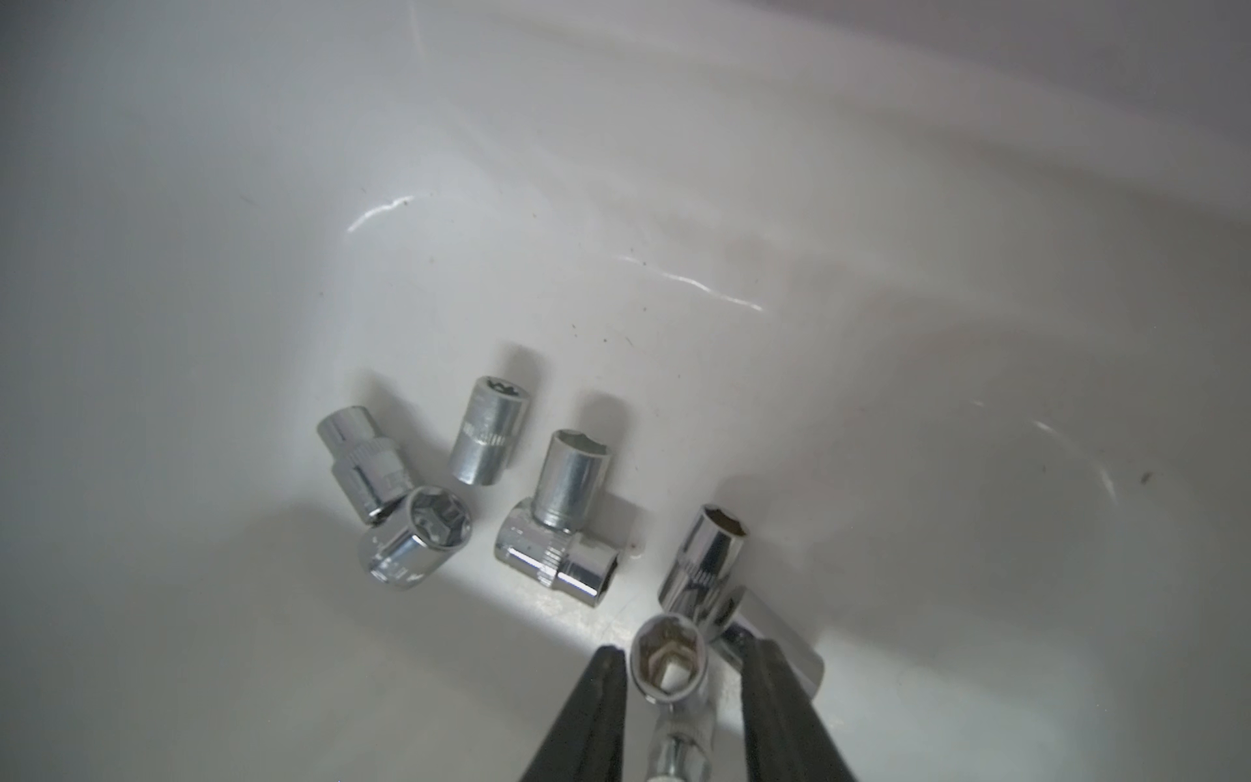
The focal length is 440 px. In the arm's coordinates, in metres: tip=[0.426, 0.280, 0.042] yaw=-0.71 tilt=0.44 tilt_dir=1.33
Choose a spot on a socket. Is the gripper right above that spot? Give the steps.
Socket: at (670, 668)
Spot straight below the gripper: (667, 656)
Gap right in the image: about 0.001 m
Gap up in the image: about -0.002 m
Image right, in the arm's axes = (cos(yaw), sin(yaw)) = (cos(-0.71), sin(-0.71)) = (0.758, -0.652)
Image up, in the arm's axes = (-sin(yaw), cos(yaw)) = (0.652, 0.758)
Move = gap right * image right + gap up * image up = 0.001 * (0.758, -0.652) + (-0.002) * (0.652, 0.758) = (-0.001, -0.002) m
Target = tip + move = (0.426, 0.280) + (-0.001, -0.002) = (0.425, 0.278) m
Length of the move = sqrt((-0.001)^2 + (-0.002)^2) = 0.002 m
Lined up (within 0.02 m)? 0.002 < 0.02, so yes
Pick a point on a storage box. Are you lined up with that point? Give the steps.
Storage box: at (677, 168)
Spot straight below the gripper: (667, 656)
Gap right in the image: about -0.001 m
Gap up in the image: about 0.102 m
Image right, in the arm's axes = (cos(yaw), sin(yaw)) = (cos(-0.71), sin(-0.71)) = (0.758, -0.652)
Image up, in the arm's axes = (-sin(yaw), cos(yaw)) = (0.652, 0.758)
Move = gap right * image right + gap up * image up = -0.001 * (0.758, -0.652) + 0.102 * (0.652, 0.758) = (0.066, 0.078) m
Target = tip + move = (0.426, 0.280) + (0.066, 0.078) = (0.492, 0.358) m
Length of the move = sqrt(0.066^2 + 0.078^2) = 0.102 m
Lined up (within 0.02 m)? 0.102 >= 0.02, so no
